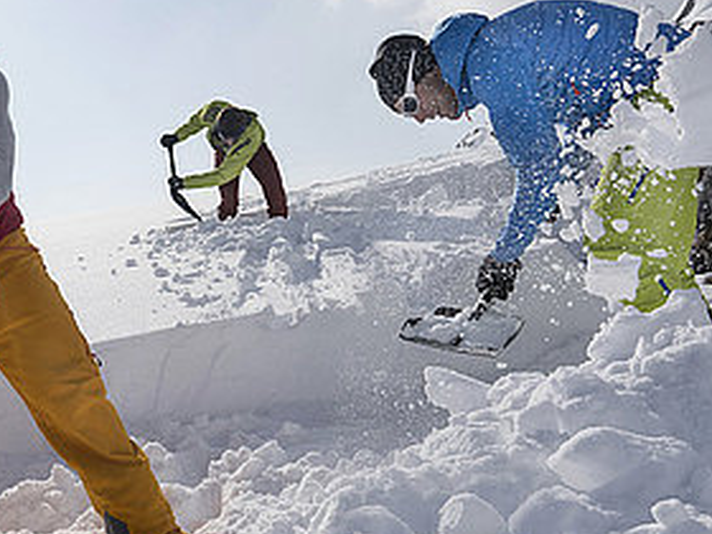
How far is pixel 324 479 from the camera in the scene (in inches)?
96.8

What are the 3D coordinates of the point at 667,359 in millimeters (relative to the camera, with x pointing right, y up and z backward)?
(826, -240, -2018)

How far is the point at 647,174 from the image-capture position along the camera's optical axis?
9.71 ft

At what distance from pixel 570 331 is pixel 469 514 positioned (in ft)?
8.68

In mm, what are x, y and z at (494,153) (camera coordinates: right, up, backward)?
(1876, 1606, -9763)

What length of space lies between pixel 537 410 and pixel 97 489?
1246 mm

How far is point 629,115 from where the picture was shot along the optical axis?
9.66 ft

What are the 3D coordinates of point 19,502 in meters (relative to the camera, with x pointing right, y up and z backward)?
(-1.33, -0.92, -2.62)

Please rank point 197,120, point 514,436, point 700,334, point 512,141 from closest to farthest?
point 514,436 < point 700,334 < point 512,141 < point 197,120

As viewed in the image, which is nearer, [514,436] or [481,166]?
[514,436]

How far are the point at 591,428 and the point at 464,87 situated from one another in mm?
1679

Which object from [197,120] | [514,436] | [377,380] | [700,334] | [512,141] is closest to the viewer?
[514,436]

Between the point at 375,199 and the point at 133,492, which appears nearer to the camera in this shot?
the point at 133,492

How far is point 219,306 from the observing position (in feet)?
12.4

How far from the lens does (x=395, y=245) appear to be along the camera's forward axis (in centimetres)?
536

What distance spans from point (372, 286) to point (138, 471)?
7.51 feet

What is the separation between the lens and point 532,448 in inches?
67.6

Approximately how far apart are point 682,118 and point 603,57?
0.43m

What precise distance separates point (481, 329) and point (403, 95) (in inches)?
41.6

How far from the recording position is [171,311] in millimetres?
3745

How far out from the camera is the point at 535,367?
377 centimetres

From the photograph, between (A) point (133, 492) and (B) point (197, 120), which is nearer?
(A) point (133, 492)

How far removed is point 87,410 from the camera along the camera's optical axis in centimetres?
196
